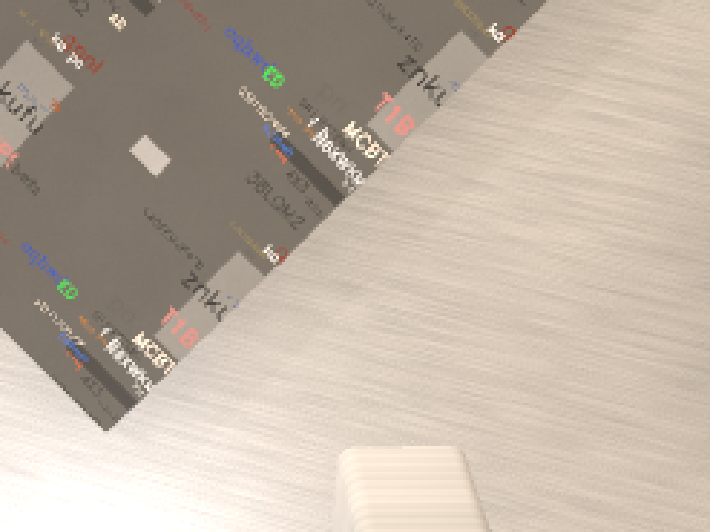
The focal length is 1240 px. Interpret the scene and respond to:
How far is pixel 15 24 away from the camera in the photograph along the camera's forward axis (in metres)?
0.275

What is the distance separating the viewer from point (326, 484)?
11.77 inches

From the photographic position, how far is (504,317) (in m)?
0.293

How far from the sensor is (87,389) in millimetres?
287

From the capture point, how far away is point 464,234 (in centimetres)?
29.0

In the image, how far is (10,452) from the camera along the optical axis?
299mm

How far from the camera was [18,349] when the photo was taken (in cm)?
29.5
